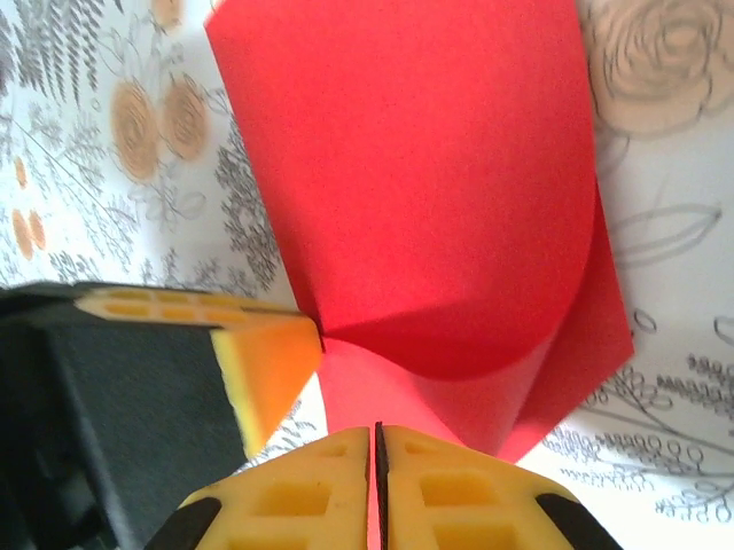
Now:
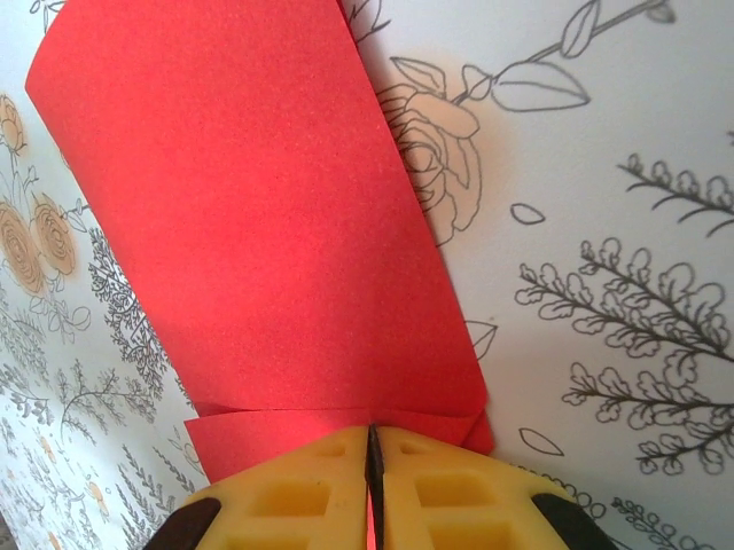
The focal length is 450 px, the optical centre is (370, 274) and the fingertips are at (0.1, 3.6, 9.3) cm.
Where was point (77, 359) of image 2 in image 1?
[173, 248]
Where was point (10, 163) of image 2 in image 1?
[152, 41]
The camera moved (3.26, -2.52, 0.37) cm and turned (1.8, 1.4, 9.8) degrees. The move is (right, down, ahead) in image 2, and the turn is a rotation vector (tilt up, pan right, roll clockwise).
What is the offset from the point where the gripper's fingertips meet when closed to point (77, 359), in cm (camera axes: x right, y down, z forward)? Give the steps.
Same point in image 1: (173, 248)
Lens distortion: small
Corrected for the turn = (173, 248) rotated by (-1.8, -1.4, -9.8) degrees = (159, 297)
Parallax in x = 159 - 77 = 82 px
Pixels from centre = 159 - 370 = -211 px
Depth = (focal length * move right - pixels from centre * move ahead) / parallax = (450 * 3.26 - (-211) * 0.37) / 82 = (1467 - (-78.07)) / 82 = 1545.07 / 82 = 18.8 cm
Right of the camera ~ -12.4 cm
Down from the camera ~ 3.6 cm
Offset = (right, down, depth) - fingertips = (-12.4, 3.6, 18.8) - (0.1, 3.6, 9.3) = (-12.5, 0.0, 9.5) cm
Would the fingertips close on that exact spot? no
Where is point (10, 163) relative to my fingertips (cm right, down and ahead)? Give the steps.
Same point in image 1: (152, 41)
Lens distortion: small
Corrected for the turn = (152, 41) rotated by (-1.8, -1.4, -9.8) degrees = (106, 97)
Parallax in x = 106 - 10 = 96 px
Pixels from centre = 106 - 370 = -264 px
Depth = (focal length * move right - pixels from centre * move ahead) / parallax = (450 * 3.26 - (-264) * 0.37) / 96 = (1467 - (-97.68)) / 96 = 1564.68 / 96 = 16.3 cm
Right of the camera ~ -13.2 cm
Down from the camera ~ -4.1 cm
Offset = (right, down, depth) - fingertips = (-13.2, -4.1, 16.3) - (0.1, 3.6, 9.3) = (-13.3, -7.7, 7.0) cm
Would the fingertips close on that exact spot? no
